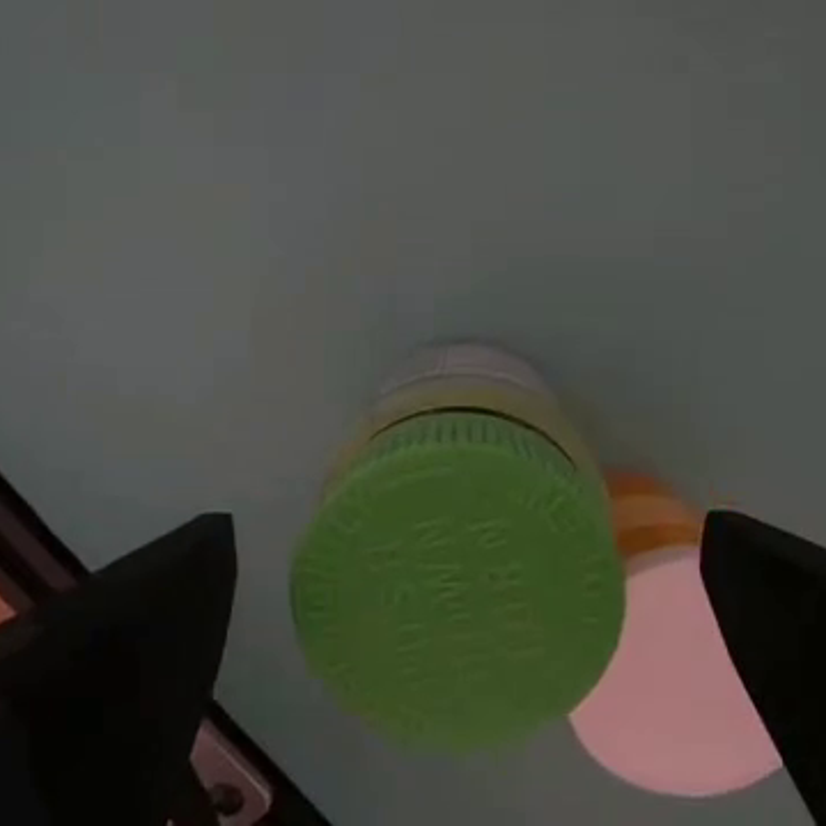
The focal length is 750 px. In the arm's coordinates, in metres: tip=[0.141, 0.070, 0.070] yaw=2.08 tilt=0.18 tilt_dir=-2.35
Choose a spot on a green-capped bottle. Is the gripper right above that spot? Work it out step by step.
Green-capped bottle: pixel (460, 577)
Spot straight below the gripper: (472, 550)
Error right in the image ≈ -0.002 m
Error up in the image ≈ 0.000 m
Image right, in the arm's axes = (cos(yaw), sin(yaw)) = (cos(2.08), sin(2.08)) = (-0.487, 0.873)
Image up, in the arm's axes = (-sin(yaw), cos(yaw)) = (-0.873, -0.487)
Move = error right * image right + error up * image up = -0.002 * (-0.487, 0.873) + 0.000 * (-0.873, -0.487) = (0.001, -0.002) m
Goal = tip + move = (0.141, 0.070) + (0.001, -0.002) = (0.142, 0.068) m
Length of the move = sqrt(0.001^2 + (-0.002)^2) = 0.002 m
Lined up (within 0.02 m)? 0.002 < 0.02, so yes
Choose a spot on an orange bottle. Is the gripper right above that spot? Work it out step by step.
Orange bottle: pixel (661, 668)
Spot straight below the gripper: (472, 550)
Error right in the image ≈ 0.036 m
Error up in the image ≈ -0.030 m
Image right, in the arm's axes = (cos(yaw), sin(yaw)) = (cos(2.08), sin(2.08)) = (-0.487, 0.873)
Image up, in the arm's axes = (-sin(yaw), cos(yaw)) = (-0.873, -0.487)
Move = error right * image right + error up * image up = 0.036 * (-0.487, 0.873) + (-0.030) * (-0.873, -0.487) = (0.009, 0.046) m
Goal = tip + move = (0.141, 0.070) + (0.009, 0.046) = (0.150, 0.116) m
Length of the move = sqrt(0.009^2 + 0.046^2) = 0.047 m
Lined up (within 0.02 m)? 0.047 >= 0.02, so no
